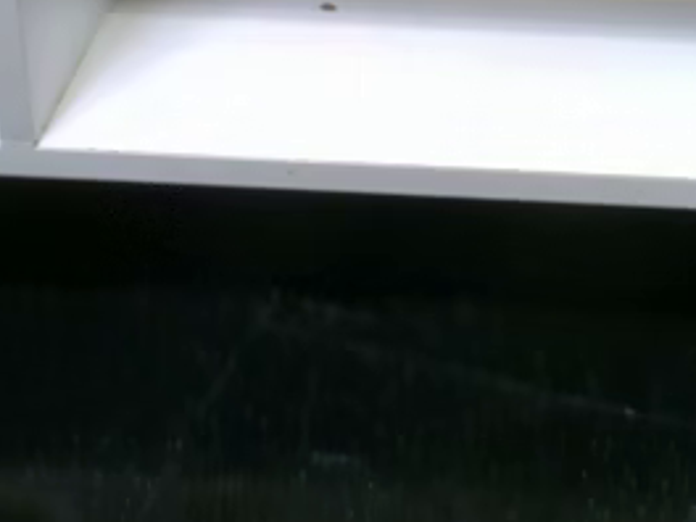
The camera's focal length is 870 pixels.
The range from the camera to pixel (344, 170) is 30.9 centimetres.
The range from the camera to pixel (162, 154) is 30.2 centimetres.
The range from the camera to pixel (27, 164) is 30.1 centimetres.
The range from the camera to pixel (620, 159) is 32.7 centimetres.
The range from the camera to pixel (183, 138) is 31.2 centimetres.
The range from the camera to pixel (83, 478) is 29.5 centimetres.
